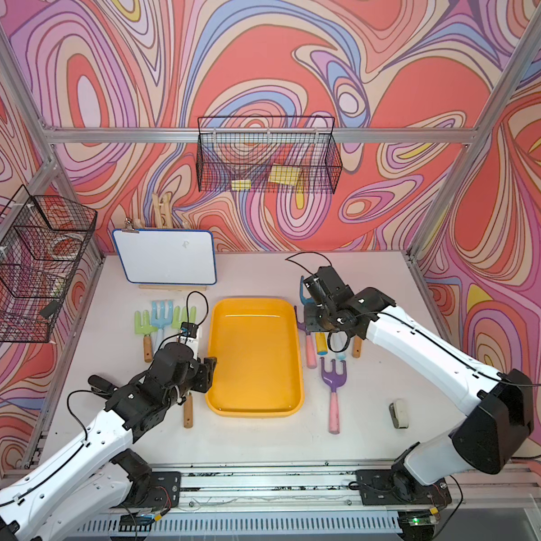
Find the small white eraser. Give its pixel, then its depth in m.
(399, 415), 0.827 m
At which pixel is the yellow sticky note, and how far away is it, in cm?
(281, 174), 91.0 cm
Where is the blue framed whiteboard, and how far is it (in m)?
(183, 257), 0.994 m
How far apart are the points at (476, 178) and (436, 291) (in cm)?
37.8
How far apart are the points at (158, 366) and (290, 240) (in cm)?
79.0
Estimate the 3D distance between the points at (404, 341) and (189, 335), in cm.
40.1
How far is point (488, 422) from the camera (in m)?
0.410
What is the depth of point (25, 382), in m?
0.862
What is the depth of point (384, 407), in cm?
87.3
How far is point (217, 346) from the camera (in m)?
0.992
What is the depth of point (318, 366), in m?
0.936
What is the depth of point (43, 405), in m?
0.931
